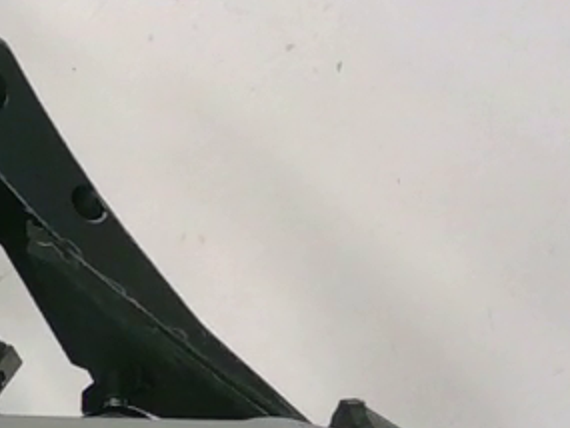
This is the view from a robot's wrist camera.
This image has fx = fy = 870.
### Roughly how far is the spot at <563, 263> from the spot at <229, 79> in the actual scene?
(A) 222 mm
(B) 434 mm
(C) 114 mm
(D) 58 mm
A

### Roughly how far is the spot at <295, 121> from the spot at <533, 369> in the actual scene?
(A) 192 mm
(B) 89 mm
A

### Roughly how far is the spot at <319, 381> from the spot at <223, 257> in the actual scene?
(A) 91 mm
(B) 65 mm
A

